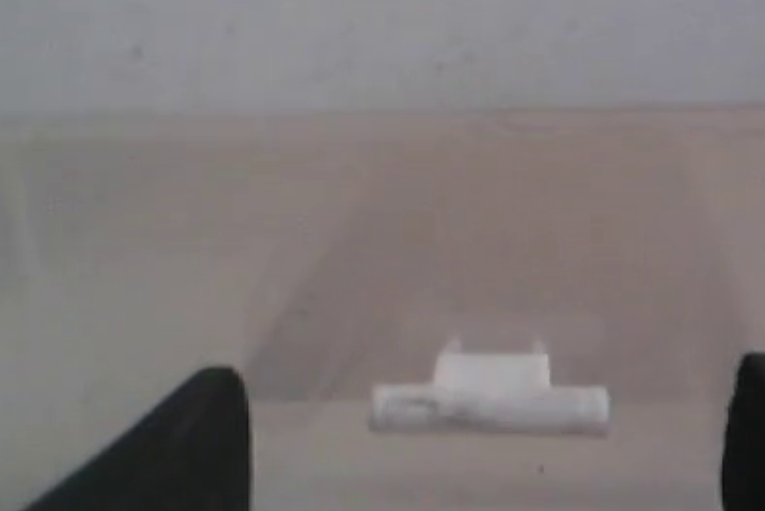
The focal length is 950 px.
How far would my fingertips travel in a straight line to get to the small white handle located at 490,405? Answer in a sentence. The gap is 0.1 inches.
